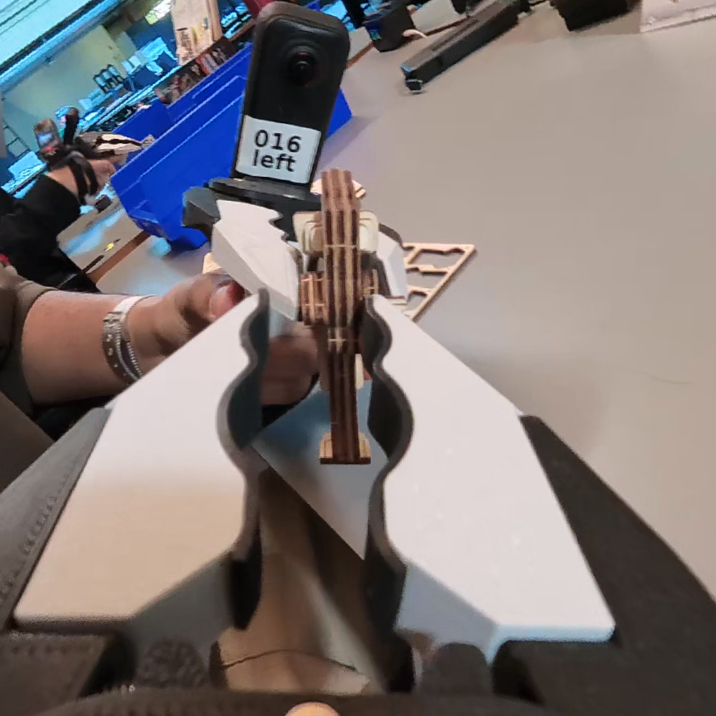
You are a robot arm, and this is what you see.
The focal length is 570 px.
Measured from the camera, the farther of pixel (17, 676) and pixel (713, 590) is pixel (713, 590).
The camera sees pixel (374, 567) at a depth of 7.7 centimetres.
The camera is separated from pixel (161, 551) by 6.9 centimetres.
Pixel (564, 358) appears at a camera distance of 25.1 centimetres.
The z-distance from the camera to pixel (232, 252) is 19.4 centimetres.
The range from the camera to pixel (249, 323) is 11.6 centimetres.
